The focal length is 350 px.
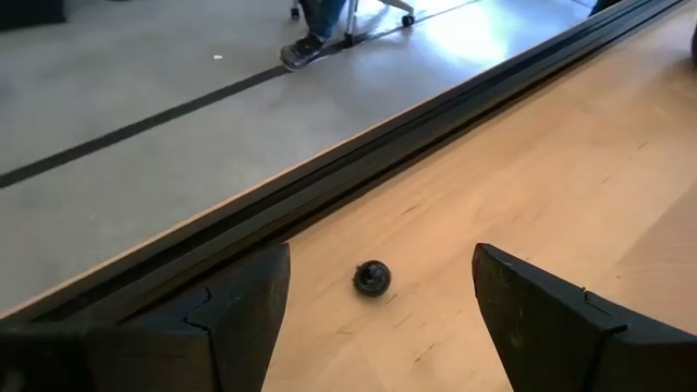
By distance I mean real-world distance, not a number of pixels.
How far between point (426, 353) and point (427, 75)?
1.622m

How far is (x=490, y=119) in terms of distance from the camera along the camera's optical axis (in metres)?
0.215

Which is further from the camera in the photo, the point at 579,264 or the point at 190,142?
the point at 190,142

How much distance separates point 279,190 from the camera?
0.156 meters

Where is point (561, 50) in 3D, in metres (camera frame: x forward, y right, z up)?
(0.236, 0.142, 0.101)

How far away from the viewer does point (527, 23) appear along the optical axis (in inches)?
75.01

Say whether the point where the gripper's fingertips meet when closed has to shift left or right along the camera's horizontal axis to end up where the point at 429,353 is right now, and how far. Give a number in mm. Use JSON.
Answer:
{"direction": "right", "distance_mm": 19}

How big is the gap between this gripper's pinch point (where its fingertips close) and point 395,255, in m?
0.050

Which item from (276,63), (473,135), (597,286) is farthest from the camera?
(276,63)

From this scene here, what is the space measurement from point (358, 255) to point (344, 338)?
36 millimetres

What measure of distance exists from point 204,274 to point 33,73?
2.047 meters

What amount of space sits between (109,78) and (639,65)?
1884 millimetres

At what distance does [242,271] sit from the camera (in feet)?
0.266

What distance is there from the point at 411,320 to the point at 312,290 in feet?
0.138

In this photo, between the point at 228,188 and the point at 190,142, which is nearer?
the point at 228,188

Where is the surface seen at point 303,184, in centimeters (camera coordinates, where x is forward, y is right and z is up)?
(16.0, -2.2, 0.7)

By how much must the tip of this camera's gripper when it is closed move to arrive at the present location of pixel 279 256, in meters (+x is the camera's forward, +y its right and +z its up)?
(-0.017, -0.029, 0.004)

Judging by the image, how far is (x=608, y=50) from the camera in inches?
10.58

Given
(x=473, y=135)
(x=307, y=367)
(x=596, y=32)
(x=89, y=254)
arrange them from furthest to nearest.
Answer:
(x=89, y=254) > (x=596, y=32) > (x=473, y=135) > (x=307, y=367)

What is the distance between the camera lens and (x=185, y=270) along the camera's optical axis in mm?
135

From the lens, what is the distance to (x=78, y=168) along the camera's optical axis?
1.252 metres

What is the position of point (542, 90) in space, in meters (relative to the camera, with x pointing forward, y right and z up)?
(0.235, 0.128, 0.073)

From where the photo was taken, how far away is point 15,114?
1.398 meters

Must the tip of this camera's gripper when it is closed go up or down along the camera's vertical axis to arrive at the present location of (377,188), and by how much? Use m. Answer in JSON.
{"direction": "up", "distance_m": 0.024}

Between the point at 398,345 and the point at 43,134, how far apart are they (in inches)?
68.35

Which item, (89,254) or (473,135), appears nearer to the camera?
(473,135)

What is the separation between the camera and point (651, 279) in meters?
0.155
